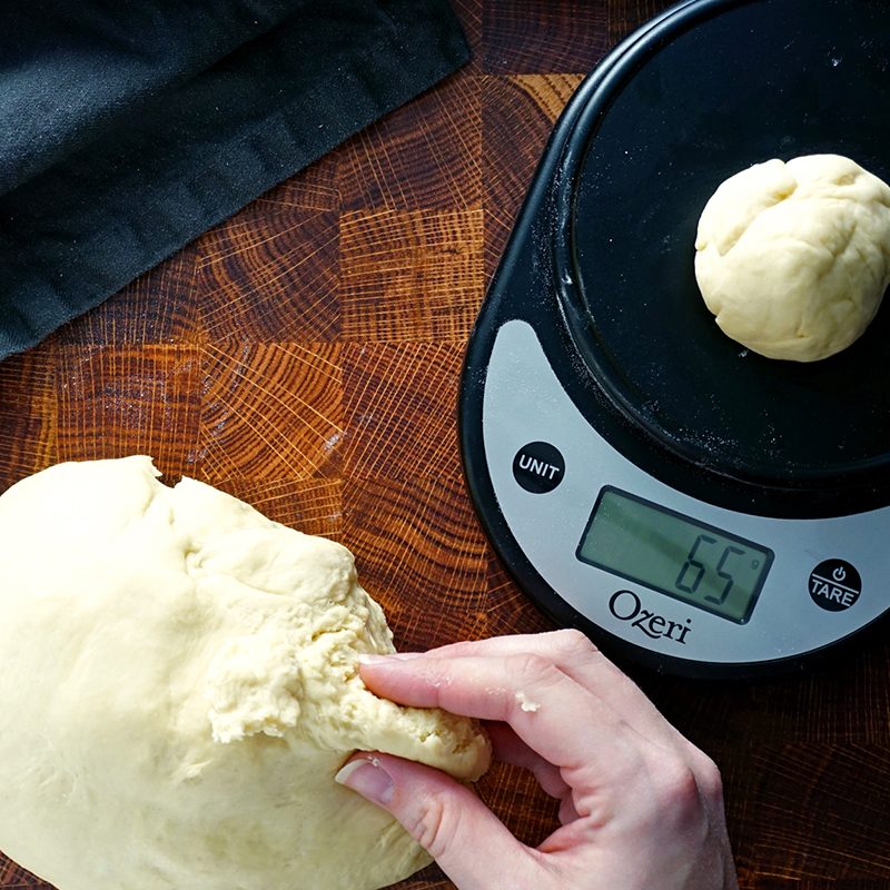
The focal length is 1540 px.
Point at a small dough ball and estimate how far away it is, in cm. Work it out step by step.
Position in the image: (798, 255)
Edges: (720, 326), (878, 178)
Apparent size = sqrt((878 - 720)^2 + (326 - 178)^2) = 216 px
Actual size ≈ 6.0 cm
Distance = focal length * actual size / apparent size = 1540 * 6.0 / 216 = 42.8 cm
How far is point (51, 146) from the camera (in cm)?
48.1
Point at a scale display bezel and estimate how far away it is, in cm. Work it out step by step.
Position in the image: (688, 557)
Edges: (585, 520), (761, 590)
Apparent size = sqrt((761 - 585)^2 + (590 - 520)^2) = 189 px
Actual size ≈ 5.6 cm
Distance = focal length * actual size / apparent size = 1540 * 5.6 / 189 = 45.6 cm
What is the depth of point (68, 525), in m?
0.44
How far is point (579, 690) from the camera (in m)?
0.42
